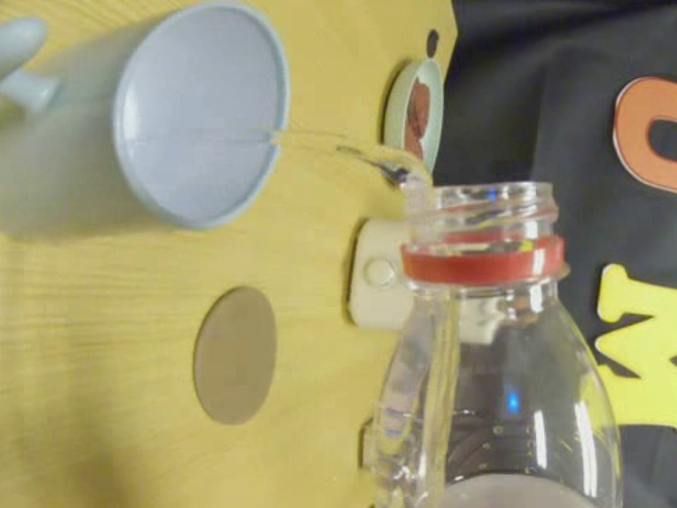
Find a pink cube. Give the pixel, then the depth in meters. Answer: no pink cube visible
For this image, determine the depth of the point at (547, 431). Report lengths in meters. Digits only. Answer: 0.072
